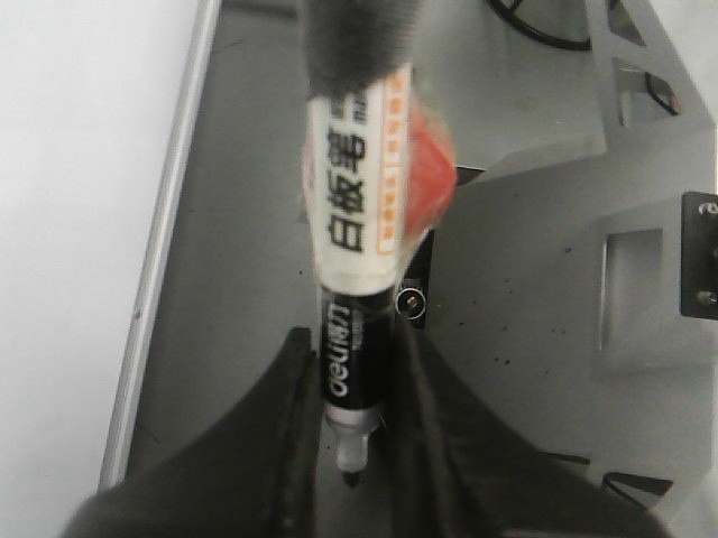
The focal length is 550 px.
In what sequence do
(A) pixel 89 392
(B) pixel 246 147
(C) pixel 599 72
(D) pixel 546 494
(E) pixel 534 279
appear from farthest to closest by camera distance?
1. (B) pixel 246 147
2. (E) pixel 534 279
3. (C) pixel 599 72
4. (A) pixel 89 392
5. (D) pixel 546 494

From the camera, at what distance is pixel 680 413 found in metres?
0.413

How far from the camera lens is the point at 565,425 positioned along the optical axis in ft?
1.726

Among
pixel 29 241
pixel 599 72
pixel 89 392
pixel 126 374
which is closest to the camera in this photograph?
pixel 29 241

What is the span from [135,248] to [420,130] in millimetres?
306

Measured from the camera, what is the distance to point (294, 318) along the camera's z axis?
102.1 cm

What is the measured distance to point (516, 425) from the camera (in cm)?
59.6

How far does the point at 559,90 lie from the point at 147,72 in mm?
1017

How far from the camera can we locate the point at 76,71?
31.3 cm

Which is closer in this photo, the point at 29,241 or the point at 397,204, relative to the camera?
the point at 397,204

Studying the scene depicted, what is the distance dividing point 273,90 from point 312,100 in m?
1.076

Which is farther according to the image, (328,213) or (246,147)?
(246,147)

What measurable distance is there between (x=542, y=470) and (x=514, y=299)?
590mm

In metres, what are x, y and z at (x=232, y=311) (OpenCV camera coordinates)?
(-0.234, 0.123, 1.013)

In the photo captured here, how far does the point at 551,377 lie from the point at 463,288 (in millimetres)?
224

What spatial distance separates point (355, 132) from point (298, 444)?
48mm

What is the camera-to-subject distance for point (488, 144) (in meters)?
1.140

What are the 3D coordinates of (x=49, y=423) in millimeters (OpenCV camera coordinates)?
(-173, 100, 309)

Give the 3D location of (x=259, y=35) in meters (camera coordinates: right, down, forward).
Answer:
(-0.205, -0.428, 1.133)

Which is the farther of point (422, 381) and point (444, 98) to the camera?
point (444, 98)

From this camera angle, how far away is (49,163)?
0.993 feet

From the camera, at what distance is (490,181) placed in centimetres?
74.5

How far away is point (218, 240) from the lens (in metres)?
1.036
